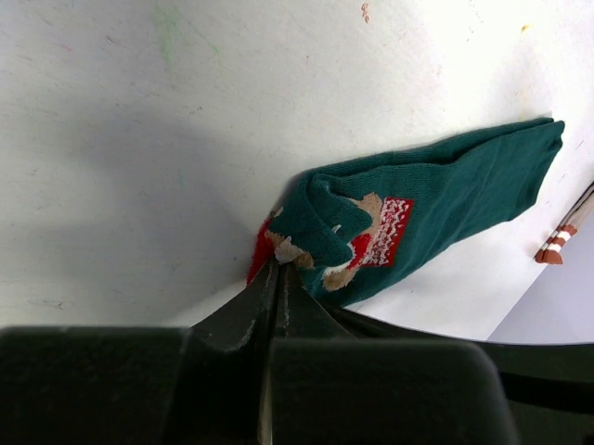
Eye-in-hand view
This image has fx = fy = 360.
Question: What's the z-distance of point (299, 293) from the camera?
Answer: 0.104m or so.

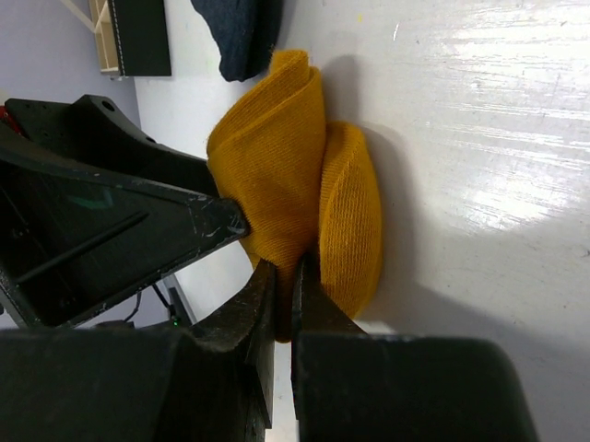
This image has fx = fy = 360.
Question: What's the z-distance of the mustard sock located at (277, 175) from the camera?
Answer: 0.125m or so.

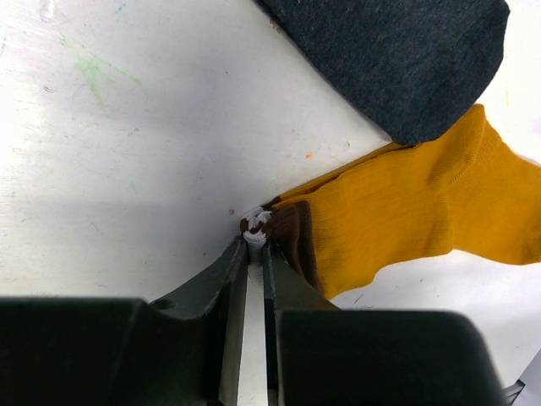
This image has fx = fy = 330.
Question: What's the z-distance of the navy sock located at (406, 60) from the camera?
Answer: 0.144m or so.

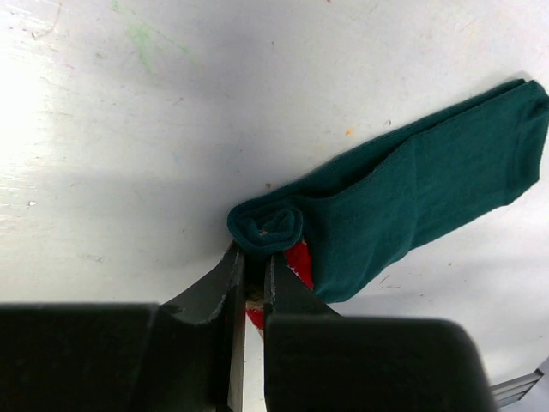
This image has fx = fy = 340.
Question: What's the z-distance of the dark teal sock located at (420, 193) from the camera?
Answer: 0.184m or so.

